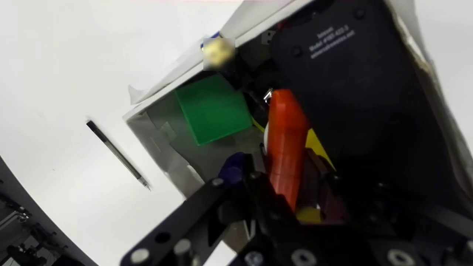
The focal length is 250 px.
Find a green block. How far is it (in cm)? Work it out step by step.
Location: (214, 107)
Opposite edges: (185, 118), (243, 96)
Apparent span = sqrt((243 - 185)^2 + (118 - 96)^2) = 62 px
Physical span ≈ 4.6 cm
Distance from the camera = focal length * physical span / apparent span = 250 * 4.6 / 62 = 18.5 cm
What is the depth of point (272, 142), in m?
0.150
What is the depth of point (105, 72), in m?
0.327
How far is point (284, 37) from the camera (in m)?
0.103
